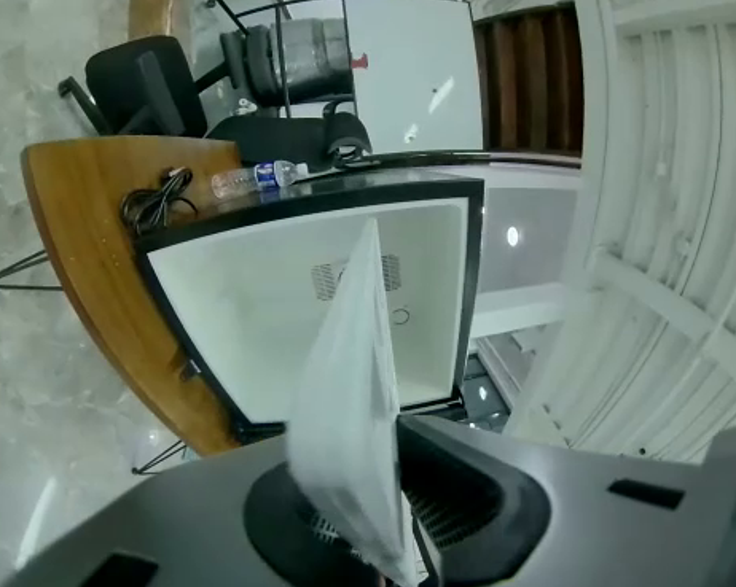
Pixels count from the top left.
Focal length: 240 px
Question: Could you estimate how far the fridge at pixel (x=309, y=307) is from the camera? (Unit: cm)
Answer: 53.5 cm

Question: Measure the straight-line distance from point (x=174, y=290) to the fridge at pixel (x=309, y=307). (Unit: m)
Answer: 0.281 m

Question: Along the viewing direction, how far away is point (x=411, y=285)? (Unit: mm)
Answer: 521 mm

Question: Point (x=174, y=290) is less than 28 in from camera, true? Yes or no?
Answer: Yes

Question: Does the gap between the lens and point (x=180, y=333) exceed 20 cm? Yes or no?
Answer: Yes

